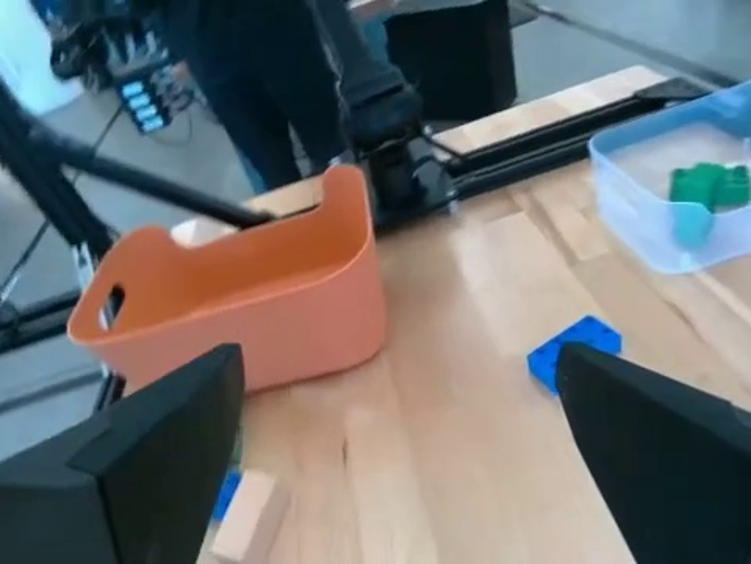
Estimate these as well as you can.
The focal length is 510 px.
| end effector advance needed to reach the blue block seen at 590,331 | 25.1 centimetres |
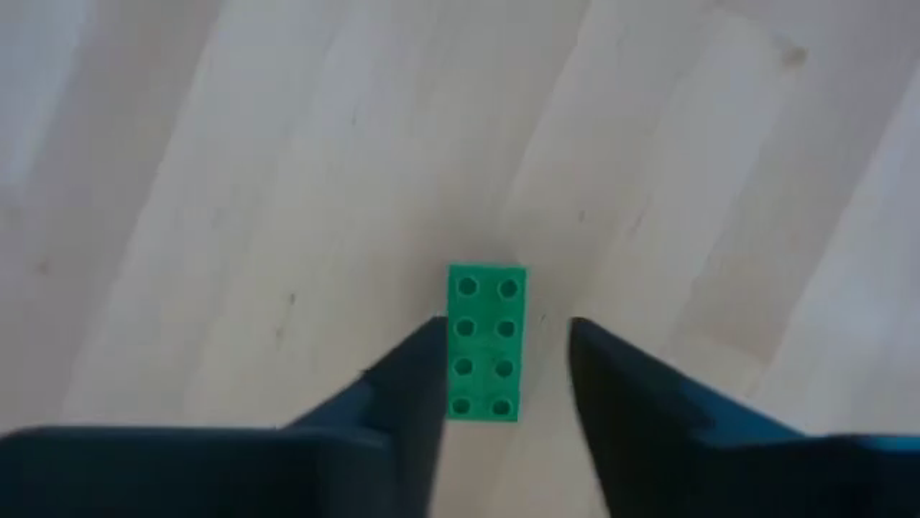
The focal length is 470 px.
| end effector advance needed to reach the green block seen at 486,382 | 5.9 centimetres |
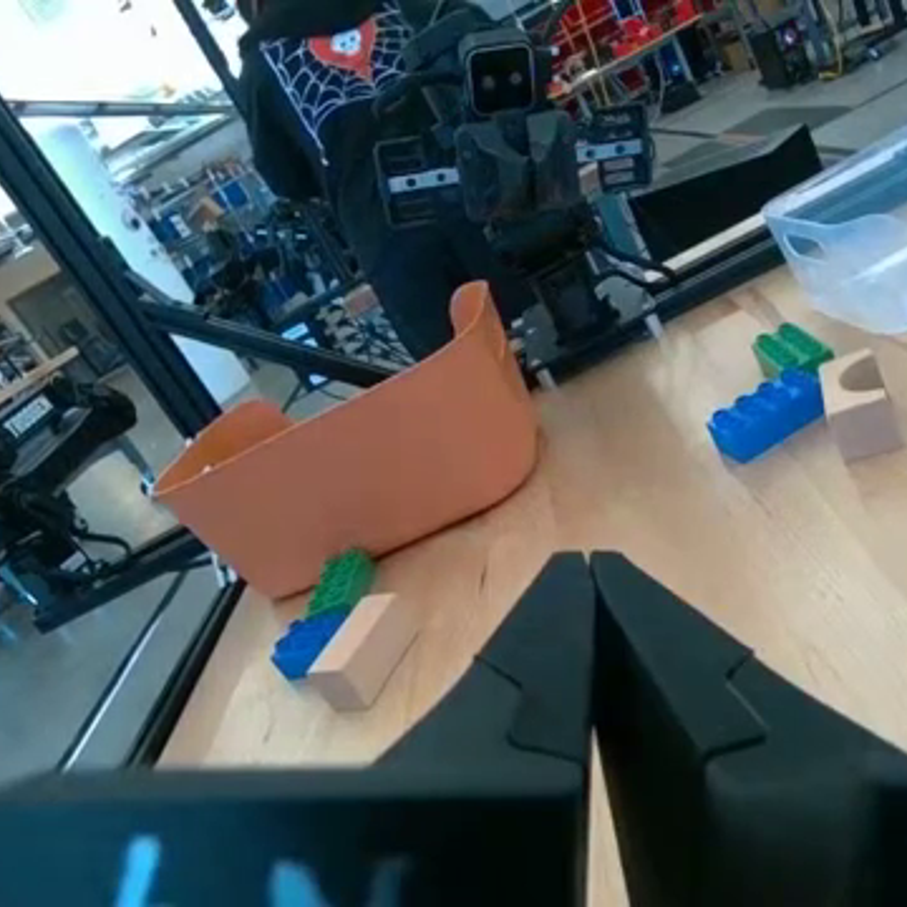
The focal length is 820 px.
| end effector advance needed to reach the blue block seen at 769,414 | 33.5 centimetres |
